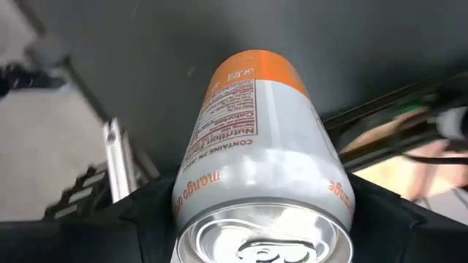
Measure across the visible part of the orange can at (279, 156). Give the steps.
Physical span ≈ 5.4 cm
Edge pixels: (184, 156), (337, 156)
Span in pixels = 337 - 184 = 153 px
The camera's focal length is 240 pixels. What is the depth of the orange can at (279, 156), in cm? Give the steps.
Distance from the camera = focal length · physical span / span in pixels = 240 · 5.4 / 153 = 8.5 cm
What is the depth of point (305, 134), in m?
0.081
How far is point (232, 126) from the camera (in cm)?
8.2
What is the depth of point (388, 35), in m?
0.244
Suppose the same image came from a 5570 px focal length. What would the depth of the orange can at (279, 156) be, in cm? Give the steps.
Distance from the camera = focal length · physical span / span in pixels = 5570 · 5.4 / 153 = 196.6 cm
